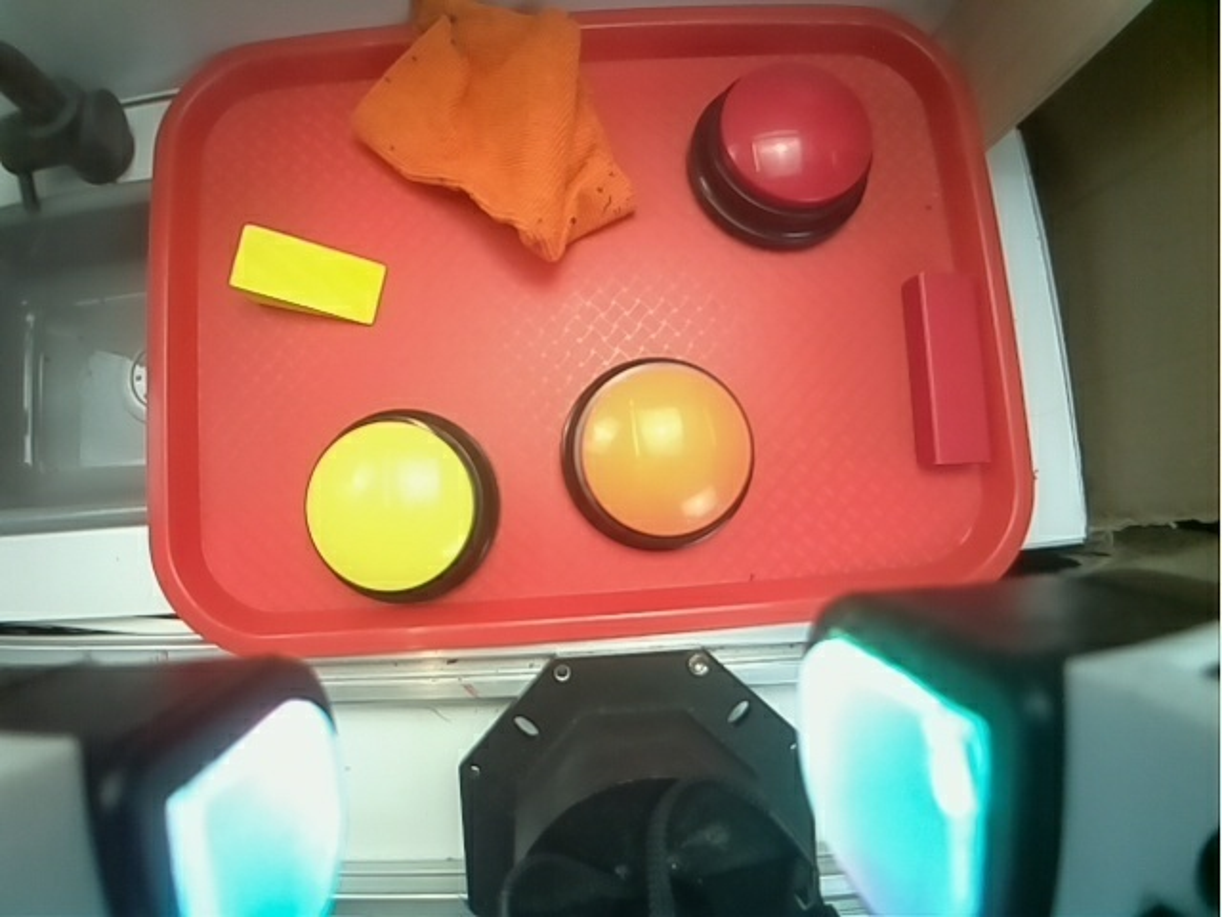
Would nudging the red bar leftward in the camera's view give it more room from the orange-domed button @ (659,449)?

No.

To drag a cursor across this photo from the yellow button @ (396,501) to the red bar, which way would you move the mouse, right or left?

Right.

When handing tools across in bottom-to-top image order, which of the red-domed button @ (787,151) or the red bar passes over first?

The red bar.

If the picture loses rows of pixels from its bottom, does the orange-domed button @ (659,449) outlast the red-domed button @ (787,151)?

No.

